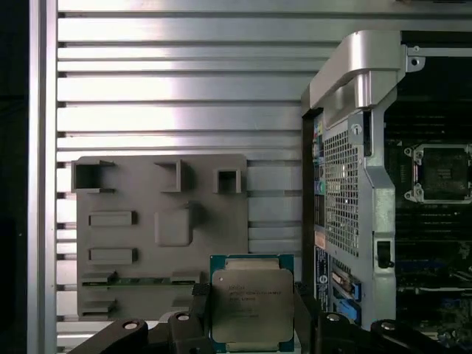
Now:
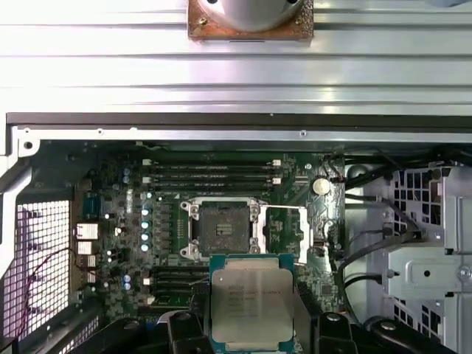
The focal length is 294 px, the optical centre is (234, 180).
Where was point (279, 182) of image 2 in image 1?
out of view
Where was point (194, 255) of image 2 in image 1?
[417, 198]
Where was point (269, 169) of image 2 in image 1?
out of view
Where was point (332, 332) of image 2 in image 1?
on the gripper
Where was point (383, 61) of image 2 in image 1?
out of view
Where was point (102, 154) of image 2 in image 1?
hidden
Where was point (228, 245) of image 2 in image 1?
[449, 188]
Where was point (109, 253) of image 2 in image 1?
hidden
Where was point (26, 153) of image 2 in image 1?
[412, 69]
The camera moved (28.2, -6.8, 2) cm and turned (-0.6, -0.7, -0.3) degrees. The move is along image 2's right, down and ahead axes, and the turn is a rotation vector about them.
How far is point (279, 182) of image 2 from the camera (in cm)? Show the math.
Match in image 1: out of view, so can't triangulate
Depth by eye ≈ 32.7 cm
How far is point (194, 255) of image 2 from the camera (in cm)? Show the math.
Match in image 1: (417, 198)
Lens distortion: small
Corrected for the turn = (417, 198) rotated by (0.6, 0.7, 0.3) degrees = (422, 196)
Shift in x = 422 - 194 = 228 px
Pixels from centre = 422 - 234 = 188 px
Depth = (focal length × move right - pixels from centre × move ahead) / shift = (294 × 28.2 - 188 × 2) / 228 = (8290.8 - 376) / 228 = 7914.8 / 228 = 34.7 cm
